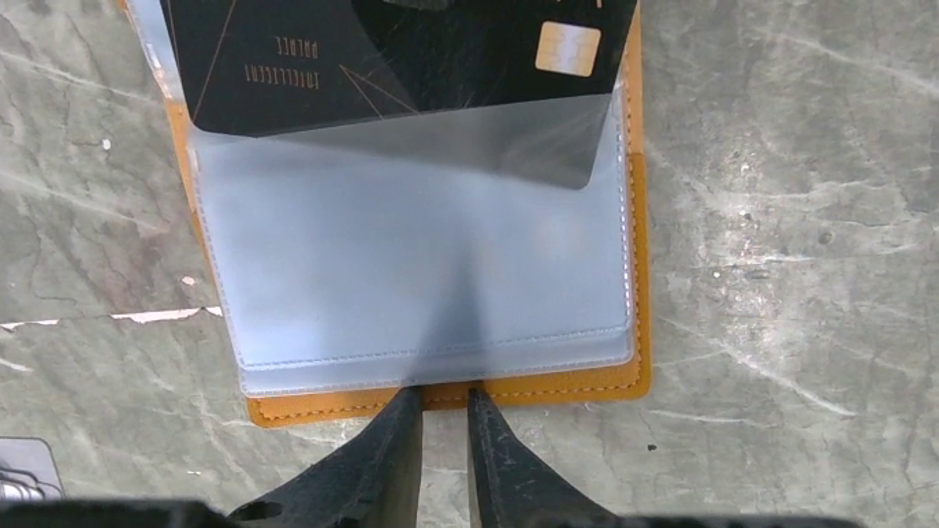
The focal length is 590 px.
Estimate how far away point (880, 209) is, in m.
0.128
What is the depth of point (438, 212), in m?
0.127
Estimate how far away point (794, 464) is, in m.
0.152
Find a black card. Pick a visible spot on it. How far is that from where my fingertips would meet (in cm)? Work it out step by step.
Where the fingertips would meet: at (445, 401), depth ≈ 14.9 cm
Black card: at (291, 64), depth ≈ 11.5 cm
Ahead = object depth - fingertip depth = 11.5 - 14.9 = -3.4 cm
Right of the fingertips ≈ -2.9 cm
Down from the fingertips ≈ -7.0 cm
Distance = sqrt(ahead^2 + right^2 + down^2) = sqrt((-3.4)^2 + (-2.9)^2 + (-7.0)^2) = 8.3 cm
